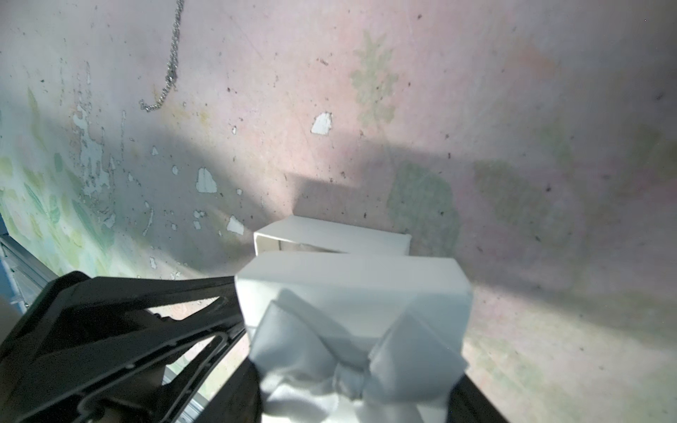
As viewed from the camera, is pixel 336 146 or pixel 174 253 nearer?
pixel 336 146

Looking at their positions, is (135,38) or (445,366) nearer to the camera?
(445,366)

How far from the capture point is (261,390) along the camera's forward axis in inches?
3.02

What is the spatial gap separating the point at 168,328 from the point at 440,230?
0.437ft

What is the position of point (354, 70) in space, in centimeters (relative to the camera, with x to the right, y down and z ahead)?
(0.6, -6.3, 10.8)

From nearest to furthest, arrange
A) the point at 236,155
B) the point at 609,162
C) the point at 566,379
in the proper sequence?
the point at 609,162 < the point at 566,379 < the point at 236,155

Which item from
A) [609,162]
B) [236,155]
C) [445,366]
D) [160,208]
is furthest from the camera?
[160,208]

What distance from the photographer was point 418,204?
113mm

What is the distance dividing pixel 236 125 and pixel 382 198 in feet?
0.319

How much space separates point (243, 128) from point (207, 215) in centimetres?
7.4

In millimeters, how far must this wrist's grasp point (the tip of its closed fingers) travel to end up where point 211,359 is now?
79

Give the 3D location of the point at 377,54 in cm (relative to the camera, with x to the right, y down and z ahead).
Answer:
(1.6, -6.6, 10.2)

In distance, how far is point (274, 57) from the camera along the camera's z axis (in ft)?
0.399

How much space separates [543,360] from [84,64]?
35.0cm

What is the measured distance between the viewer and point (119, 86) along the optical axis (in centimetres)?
17.7

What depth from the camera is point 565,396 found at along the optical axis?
0.364ft

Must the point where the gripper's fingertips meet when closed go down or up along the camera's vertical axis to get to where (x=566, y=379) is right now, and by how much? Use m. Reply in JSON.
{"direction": "down", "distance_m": 0.018}

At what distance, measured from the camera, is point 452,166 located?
0.103 m

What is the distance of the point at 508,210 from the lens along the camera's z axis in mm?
99

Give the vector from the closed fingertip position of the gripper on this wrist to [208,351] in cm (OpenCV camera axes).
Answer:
(-7.1, 1.4, 3.0)

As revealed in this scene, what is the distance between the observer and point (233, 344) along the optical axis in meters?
0.128

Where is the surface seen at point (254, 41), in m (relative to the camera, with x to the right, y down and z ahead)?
(-0.045, -0.086, 0.123)

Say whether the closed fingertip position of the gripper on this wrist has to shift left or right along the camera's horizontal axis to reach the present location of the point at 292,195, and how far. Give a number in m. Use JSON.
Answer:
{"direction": "left", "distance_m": 0.030}

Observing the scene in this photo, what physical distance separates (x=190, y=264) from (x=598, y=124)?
0.854 feet

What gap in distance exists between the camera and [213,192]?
16.9 centimetres

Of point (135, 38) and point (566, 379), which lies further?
point (135, 38)

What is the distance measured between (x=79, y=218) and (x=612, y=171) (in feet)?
1.433
